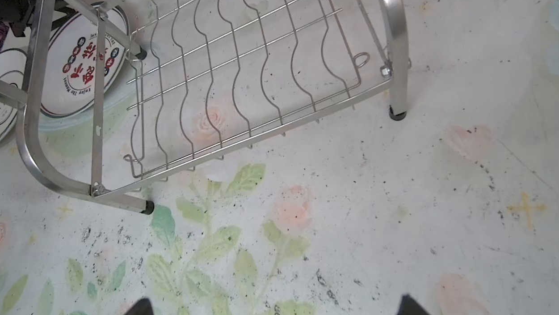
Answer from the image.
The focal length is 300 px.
To center the dish rack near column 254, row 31 on the tool axis, the gripper moves 0.030 m to the left and 0.031 m up.
In the photo, the orange cross near column 525, row 206 is found to the right of the gripper.
As far as I can tell, the dish rack is 0.392 m from the camera.
The axial distance from the jaws to the orange cross near column 525, row 206 is 0.136 m.
